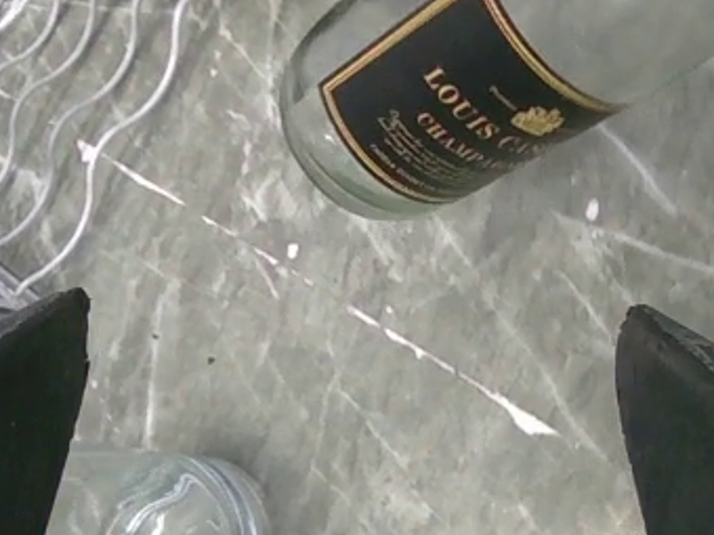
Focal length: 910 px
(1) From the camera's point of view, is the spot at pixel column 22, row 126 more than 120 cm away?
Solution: No.
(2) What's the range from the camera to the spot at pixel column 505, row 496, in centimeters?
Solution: Somewhere near 35.2 cm.
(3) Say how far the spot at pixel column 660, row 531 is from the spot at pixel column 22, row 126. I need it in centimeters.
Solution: Close to 50.3 cm.
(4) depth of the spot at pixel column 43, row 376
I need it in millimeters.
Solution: The camera is 130 mm from the spot at pixel column 43, row 376.
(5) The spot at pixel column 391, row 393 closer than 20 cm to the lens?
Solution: No.
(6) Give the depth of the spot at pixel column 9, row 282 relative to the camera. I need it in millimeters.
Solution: Somewhere near 511 mm.
